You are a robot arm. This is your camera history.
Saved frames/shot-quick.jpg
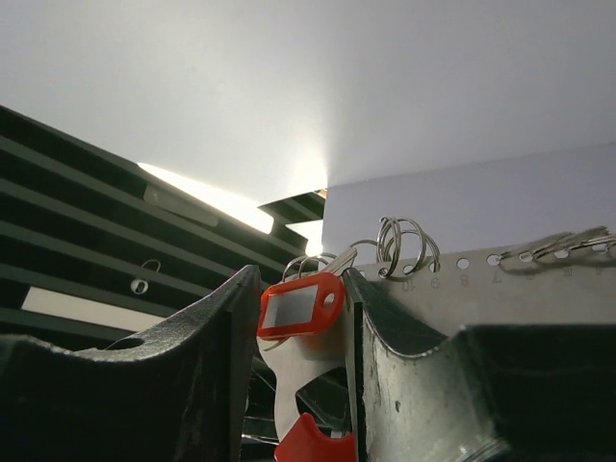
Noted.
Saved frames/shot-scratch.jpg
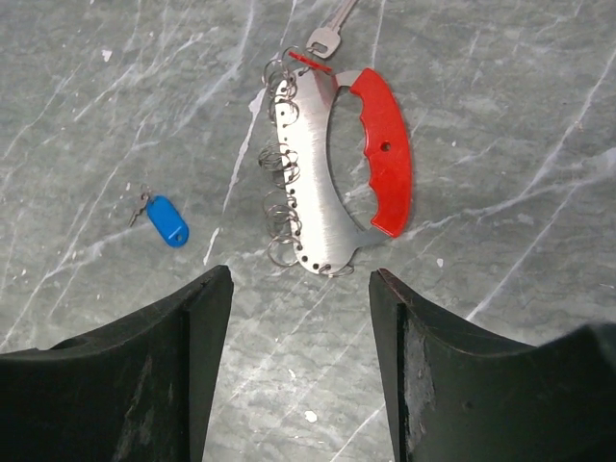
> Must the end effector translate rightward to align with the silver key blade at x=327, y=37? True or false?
True
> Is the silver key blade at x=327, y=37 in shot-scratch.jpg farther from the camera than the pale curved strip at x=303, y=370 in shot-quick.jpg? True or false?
True
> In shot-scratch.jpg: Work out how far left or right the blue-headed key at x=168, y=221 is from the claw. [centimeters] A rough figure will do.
Left by 11 centimeters
